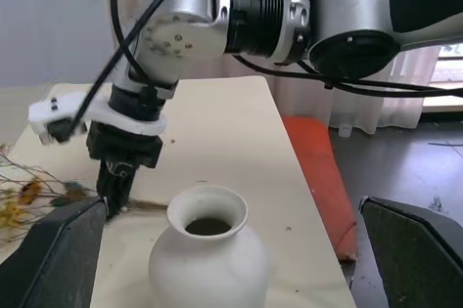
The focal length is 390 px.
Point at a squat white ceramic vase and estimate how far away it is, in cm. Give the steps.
Location: (207, 301)
Opposite edges: (151, 288), (266, 288)
Apparent size = 266 - 151 = 115 px
Real size: about 7.0 cm
Depth = focal length * real size / apparent size = 390 * 7.0 / 115 = 23.7 cm
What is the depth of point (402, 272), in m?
0.08
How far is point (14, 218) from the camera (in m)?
0.40
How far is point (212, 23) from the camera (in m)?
0.29
